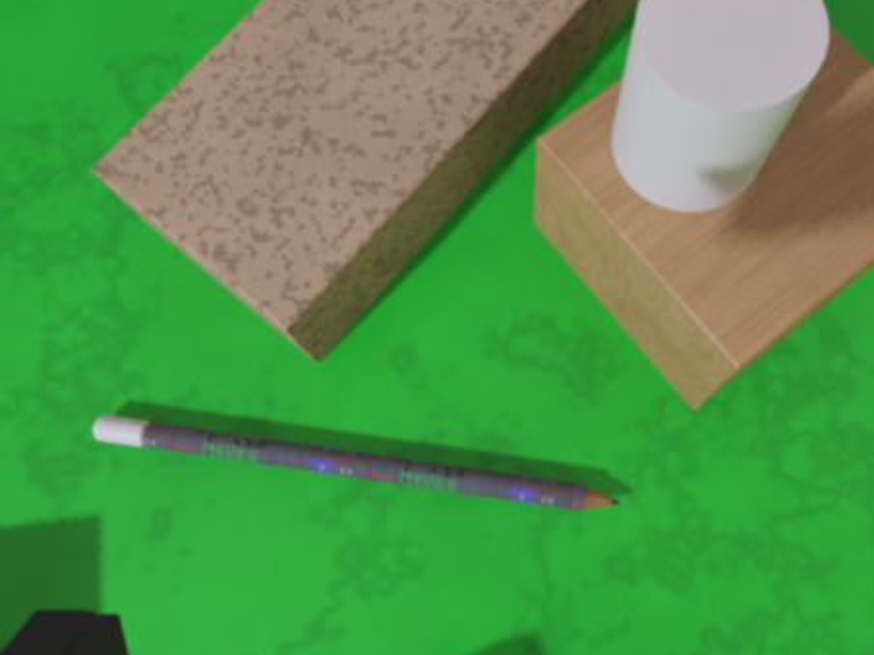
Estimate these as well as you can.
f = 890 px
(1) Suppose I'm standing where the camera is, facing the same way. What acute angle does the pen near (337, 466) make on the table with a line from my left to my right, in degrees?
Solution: 10°
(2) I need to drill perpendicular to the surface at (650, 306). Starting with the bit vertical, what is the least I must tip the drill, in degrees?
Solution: 90°
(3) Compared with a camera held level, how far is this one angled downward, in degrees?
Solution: 74°
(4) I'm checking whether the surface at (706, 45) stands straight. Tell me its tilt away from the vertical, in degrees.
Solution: 90°
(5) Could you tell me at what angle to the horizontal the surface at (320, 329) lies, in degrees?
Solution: 90°
